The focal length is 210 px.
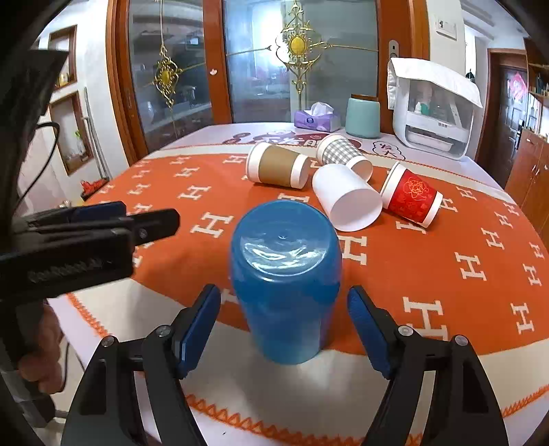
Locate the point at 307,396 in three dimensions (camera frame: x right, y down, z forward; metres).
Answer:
(0.017, 0.114, 0.118)

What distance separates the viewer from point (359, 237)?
0.238 m

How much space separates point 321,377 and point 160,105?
1.354 m

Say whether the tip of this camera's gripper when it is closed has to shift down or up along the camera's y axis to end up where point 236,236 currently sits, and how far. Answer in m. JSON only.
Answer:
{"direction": "up", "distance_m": 0.036}

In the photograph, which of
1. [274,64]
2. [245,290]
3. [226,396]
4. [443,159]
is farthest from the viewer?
[274,64]

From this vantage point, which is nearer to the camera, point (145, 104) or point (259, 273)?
point (259, 273)

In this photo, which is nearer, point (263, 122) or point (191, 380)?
point (191, 380)

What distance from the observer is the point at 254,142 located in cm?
54.1

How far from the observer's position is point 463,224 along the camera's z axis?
0.806 ft

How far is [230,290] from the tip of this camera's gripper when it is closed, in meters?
0.083

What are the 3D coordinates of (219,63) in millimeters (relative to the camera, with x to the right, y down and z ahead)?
(-268, -717, 625)

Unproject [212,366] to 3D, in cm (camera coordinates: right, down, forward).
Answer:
(-5.6, 10.3, 13.6)

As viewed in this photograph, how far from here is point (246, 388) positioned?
0.406ft

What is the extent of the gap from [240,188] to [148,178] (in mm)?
277

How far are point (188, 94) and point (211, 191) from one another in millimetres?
902

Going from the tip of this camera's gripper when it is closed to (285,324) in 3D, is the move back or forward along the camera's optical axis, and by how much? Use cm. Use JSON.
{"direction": "back", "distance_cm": 3.3}

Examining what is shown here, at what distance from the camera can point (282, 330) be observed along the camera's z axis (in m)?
0.100

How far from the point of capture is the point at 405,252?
0.216 metres

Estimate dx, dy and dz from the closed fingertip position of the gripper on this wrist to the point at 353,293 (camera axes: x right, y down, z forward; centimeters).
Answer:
(3.8, -0.4, -1.9)

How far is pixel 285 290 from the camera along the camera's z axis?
3.31 inches

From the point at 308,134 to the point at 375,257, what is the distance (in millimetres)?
500

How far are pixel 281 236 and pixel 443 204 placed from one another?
0.343m

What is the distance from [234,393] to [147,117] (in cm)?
141.2

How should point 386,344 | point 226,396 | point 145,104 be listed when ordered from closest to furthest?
point 386,344
point 226,396
point 145,104

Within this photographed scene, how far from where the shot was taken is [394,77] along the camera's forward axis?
476 mm

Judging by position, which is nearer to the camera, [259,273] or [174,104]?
[259,273]

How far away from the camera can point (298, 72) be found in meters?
0.619
